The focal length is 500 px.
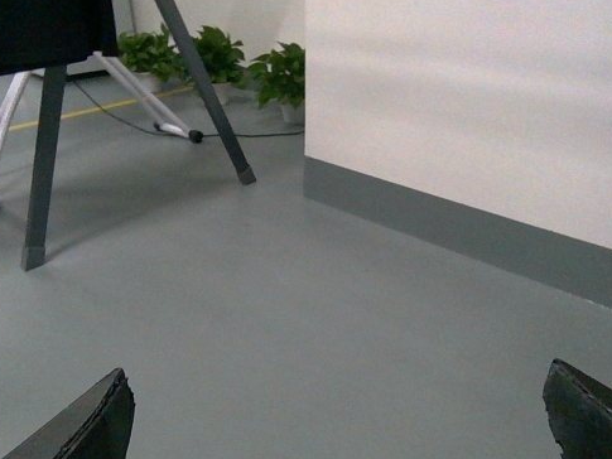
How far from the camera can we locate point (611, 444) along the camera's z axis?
0.082 m

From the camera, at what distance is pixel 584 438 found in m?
0.087

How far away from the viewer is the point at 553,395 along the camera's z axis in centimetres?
9.7

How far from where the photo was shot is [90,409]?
0.082 metres

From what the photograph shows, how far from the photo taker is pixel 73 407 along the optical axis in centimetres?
8.0

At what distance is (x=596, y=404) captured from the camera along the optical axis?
3.37 inches
